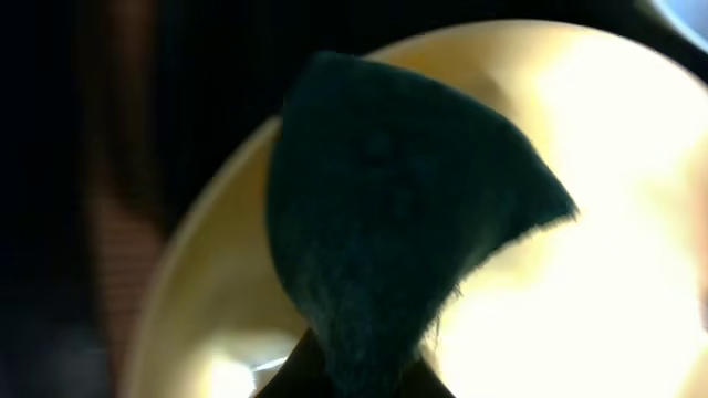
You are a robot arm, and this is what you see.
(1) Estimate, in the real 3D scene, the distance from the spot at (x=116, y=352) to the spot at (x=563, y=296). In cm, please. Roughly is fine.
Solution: 14 cm
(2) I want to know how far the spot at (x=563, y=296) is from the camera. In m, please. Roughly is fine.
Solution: 0.11 m
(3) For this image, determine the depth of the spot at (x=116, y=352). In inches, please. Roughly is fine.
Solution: 4 in
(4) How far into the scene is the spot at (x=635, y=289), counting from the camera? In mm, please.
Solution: 114 mm
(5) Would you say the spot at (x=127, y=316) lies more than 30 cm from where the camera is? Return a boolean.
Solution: false
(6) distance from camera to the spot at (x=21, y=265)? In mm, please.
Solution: 103 mm
